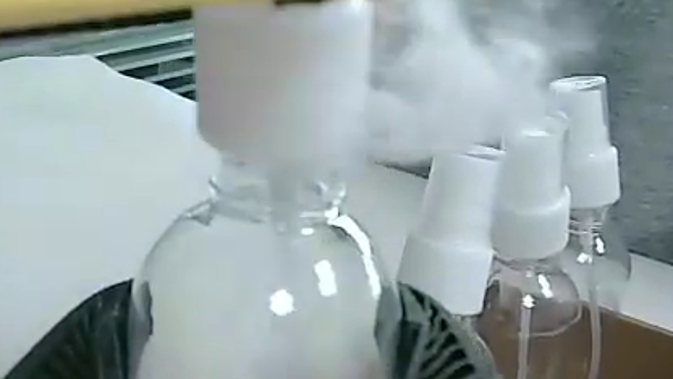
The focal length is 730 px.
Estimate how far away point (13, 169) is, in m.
0.500
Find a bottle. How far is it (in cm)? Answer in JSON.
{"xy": [266, 303], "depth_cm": 11.5}
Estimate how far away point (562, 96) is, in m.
0.241
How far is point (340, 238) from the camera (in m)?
0.120
